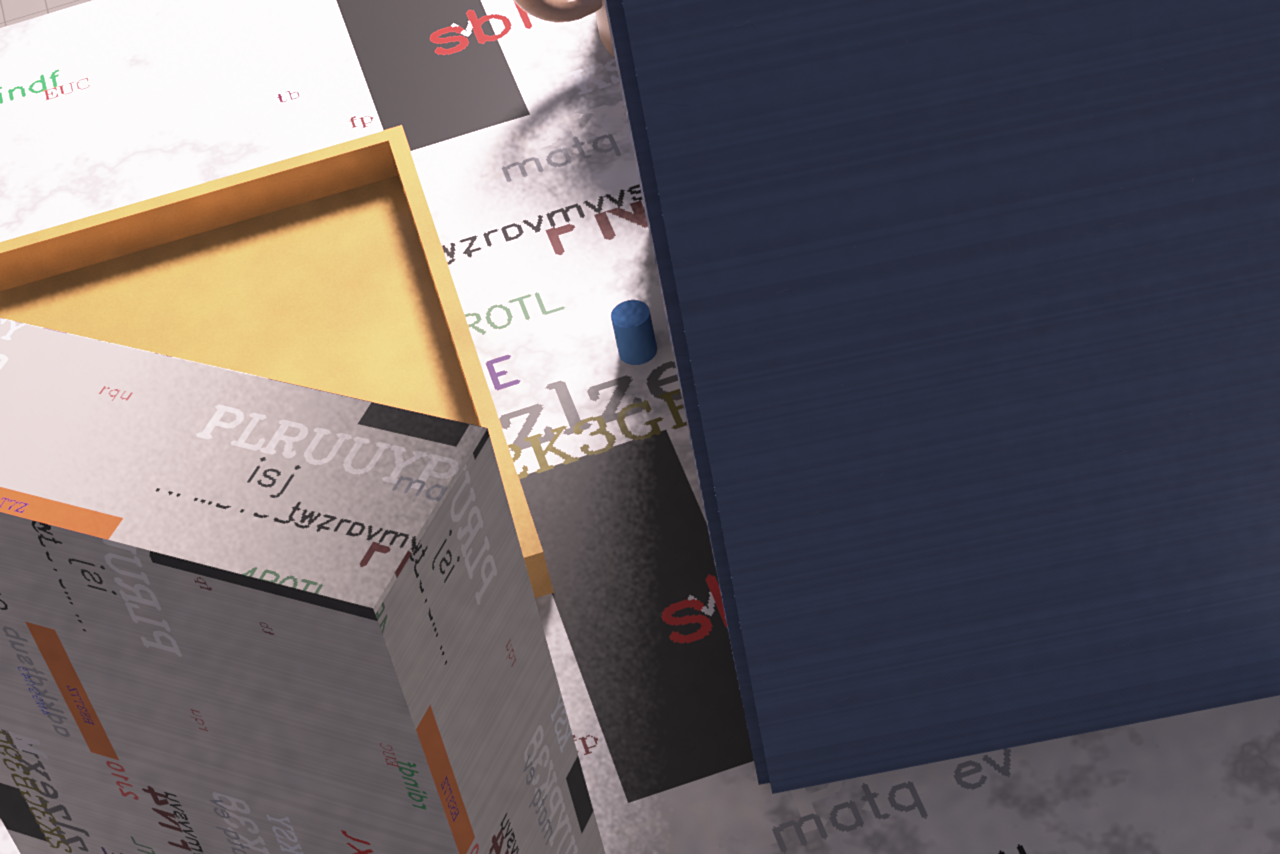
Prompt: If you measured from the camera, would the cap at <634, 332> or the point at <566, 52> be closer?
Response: Should be the cap at <634, 332>.

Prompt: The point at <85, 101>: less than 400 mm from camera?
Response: no

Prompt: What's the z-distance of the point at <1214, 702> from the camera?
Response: About 792 mm from the camera.

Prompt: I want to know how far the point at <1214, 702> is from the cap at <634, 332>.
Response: roughly 245 mm

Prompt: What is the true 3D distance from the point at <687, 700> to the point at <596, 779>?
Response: It comes to 40 mm.

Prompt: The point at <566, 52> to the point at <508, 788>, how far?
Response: Around 448 mm, point to point.

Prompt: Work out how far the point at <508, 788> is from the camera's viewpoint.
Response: The point at <508, 788> sits about 680 mm away.

